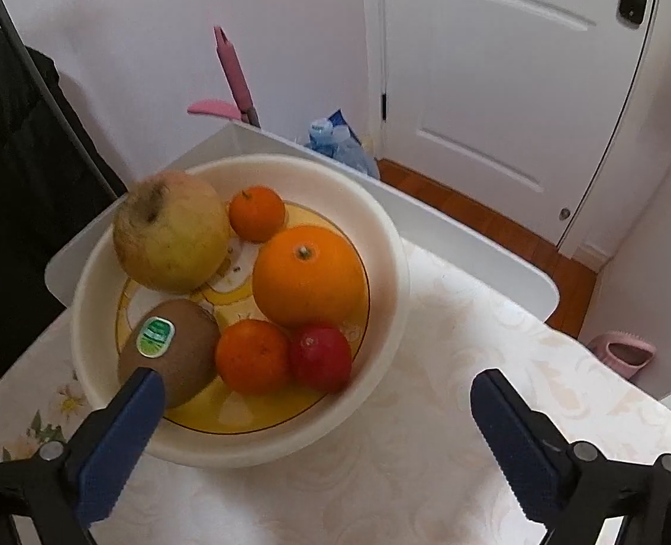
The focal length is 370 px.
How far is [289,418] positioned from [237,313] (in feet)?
0.224

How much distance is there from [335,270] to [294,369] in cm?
4.8

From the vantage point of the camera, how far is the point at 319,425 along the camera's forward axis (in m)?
0.140

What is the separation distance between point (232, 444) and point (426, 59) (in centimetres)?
112.4

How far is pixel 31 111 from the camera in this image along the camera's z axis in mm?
327

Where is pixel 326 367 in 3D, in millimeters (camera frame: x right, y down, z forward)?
(-4, 39, 148)

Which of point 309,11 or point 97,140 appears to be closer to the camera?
point 97,140

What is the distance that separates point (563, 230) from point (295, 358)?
1.208 meters

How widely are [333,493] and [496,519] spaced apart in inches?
3.27

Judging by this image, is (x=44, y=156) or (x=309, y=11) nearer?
(x=44, y=156)

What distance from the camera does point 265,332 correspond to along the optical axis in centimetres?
16.0

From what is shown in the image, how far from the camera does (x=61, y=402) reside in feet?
0.567

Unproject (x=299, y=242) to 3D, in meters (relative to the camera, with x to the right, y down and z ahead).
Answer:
(-0.017, -0.014, 0.171)

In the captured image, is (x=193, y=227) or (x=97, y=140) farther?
(x=97, y=140)

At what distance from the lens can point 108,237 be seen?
0.670 feet

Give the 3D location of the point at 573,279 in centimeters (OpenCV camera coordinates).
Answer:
(80.9, 2.3, 103.9)

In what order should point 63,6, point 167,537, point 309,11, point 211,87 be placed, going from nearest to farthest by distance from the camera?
point 167,537 → point 63,6 → point 211,87 → point 309,11

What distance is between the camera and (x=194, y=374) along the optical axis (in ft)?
0.507

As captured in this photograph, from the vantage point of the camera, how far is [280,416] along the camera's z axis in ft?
0.537

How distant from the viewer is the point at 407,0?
817mm

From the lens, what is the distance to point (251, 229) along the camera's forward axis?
214 millimetres

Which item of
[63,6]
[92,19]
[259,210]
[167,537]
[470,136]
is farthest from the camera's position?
[470,136]

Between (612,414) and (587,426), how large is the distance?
21 mm
